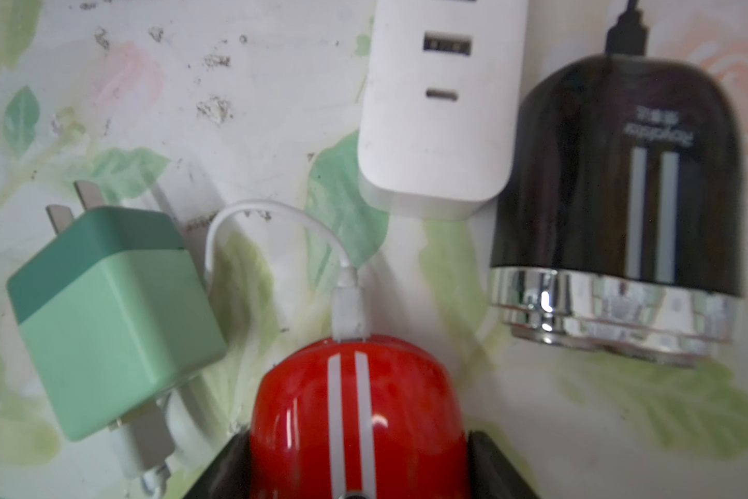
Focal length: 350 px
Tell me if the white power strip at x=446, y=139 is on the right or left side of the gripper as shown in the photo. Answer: right
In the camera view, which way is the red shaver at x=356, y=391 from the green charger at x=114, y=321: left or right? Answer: right
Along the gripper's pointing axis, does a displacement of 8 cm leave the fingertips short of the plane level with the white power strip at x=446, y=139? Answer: no
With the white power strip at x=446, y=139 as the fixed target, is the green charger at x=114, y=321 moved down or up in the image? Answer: up
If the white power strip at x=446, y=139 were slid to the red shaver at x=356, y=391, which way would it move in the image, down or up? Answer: down
